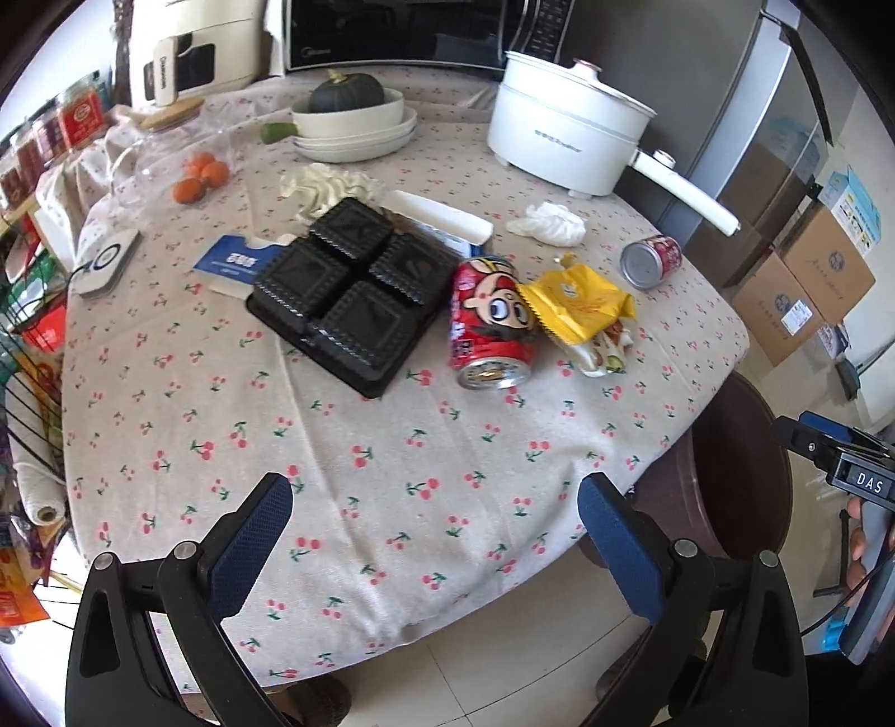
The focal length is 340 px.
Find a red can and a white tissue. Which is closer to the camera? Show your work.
Red can: pixel (492, 324), depth ~ 20.8 cm
White tissue: pixel (548, 223), depth ~ 30.9 cm
Comparison: 20.8 < 30.9
Closer: red can
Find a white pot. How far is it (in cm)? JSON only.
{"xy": [560, 124], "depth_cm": 33.4}
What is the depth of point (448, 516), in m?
0.191
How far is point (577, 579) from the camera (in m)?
0.453
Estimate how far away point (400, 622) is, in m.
0.157
